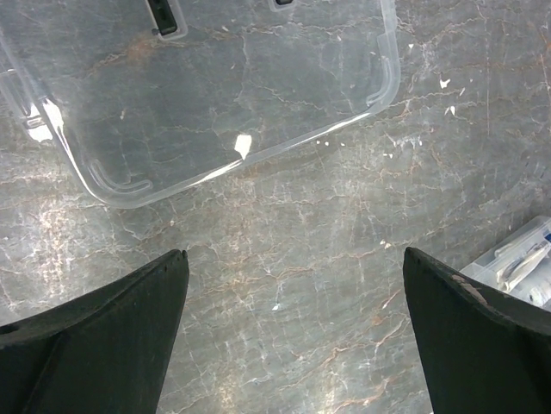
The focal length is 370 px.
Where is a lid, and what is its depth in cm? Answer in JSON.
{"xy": [175, 90], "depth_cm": 22.1}
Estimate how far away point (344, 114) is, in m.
0.27
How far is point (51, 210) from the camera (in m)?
0.21
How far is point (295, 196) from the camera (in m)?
0.27
